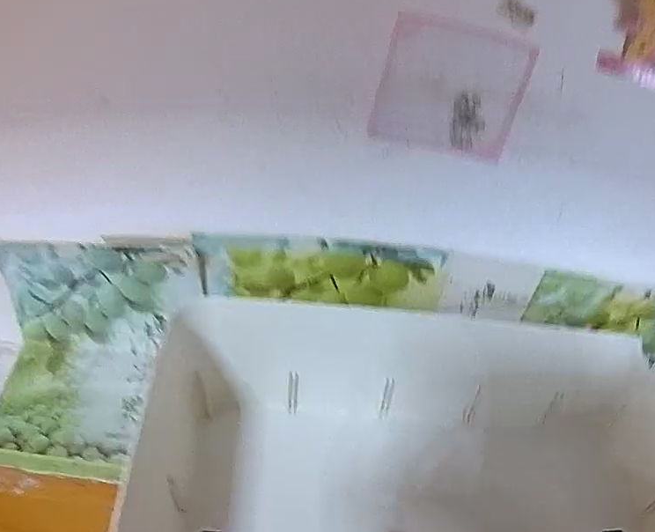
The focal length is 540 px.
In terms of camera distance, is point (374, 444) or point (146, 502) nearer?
point (146, 502)

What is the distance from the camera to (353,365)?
0.318 meters

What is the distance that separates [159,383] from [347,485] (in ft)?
0.418

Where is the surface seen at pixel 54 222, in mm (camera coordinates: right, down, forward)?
(-174, -36, 316)

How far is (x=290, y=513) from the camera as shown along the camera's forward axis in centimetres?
28.2

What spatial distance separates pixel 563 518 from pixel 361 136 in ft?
0.844

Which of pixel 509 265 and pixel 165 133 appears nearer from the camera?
pixel 165 133

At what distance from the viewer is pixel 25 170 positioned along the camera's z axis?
295 mm

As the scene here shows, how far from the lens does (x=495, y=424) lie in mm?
342

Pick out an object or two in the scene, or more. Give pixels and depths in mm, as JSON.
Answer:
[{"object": "white tray", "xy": [615, 371], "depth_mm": 314}]

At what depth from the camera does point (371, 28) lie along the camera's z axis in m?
0.248

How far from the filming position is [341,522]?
280 mm

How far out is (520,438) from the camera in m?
0.334

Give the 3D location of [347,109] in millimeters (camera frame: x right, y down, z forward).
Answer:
(8, -82, 274)

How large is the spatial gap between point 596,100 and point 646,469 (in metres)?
0.238

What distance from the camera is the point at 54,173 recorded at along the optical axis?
0.297 meters

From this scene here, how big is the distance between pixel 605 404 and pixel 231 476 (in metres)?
0.255

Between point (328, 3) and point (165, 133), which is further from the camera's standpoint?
point (165, 133)
